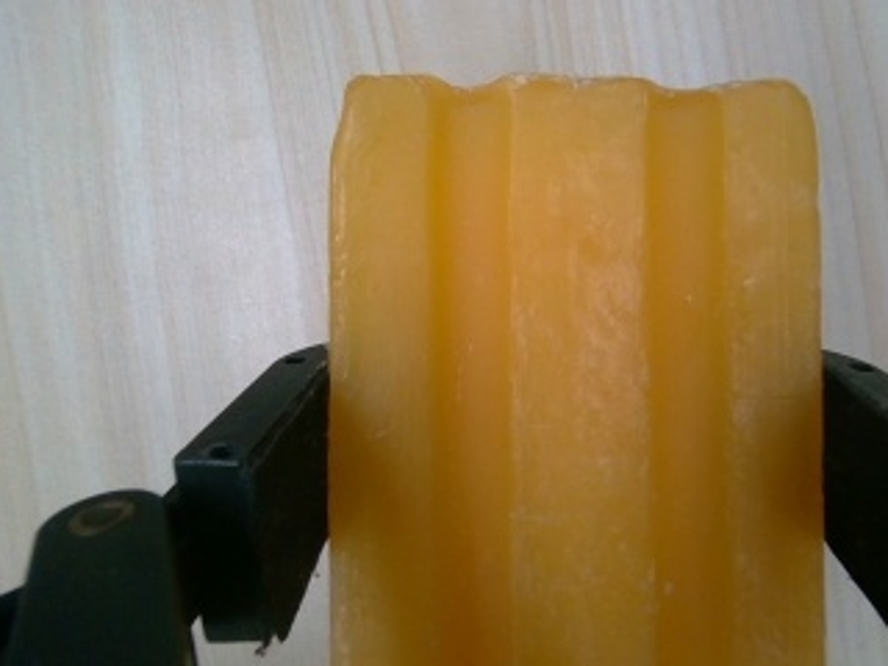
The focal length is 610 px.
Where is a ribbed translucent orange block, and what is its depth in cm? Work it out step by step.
Location: (575, 464)
Edge pixels: (334, 371), (820, 371)
Span in the image = 820 - 334 = 486 px
Physical span ≈ 6.3 cm
Distance from the camera = focal length × physical span / span in the image = 610 × 6.3 / 486 = 7.9 cm
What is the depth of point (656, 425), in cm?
7.6
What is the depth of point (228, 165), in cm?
16.9
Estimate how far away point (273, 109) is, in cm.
16.9
